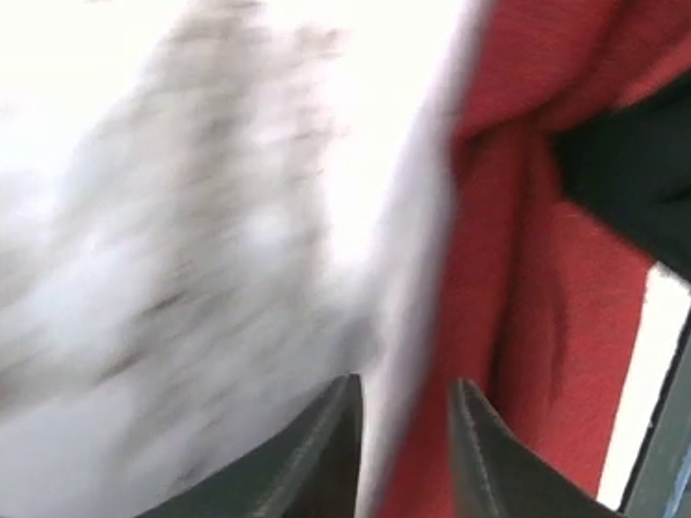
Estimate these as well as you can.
Q1. 30 cm — is point (x=665, y=121) closer than that to the camera? True or false?
A1. true

Q2. 40 cm — is point (x=623, y=354) closer than that to the camera? True or false?
A2. true

Q3. 10 cm — is point (x=184, y=507) closer than that to the camera? True or false?
A3. true

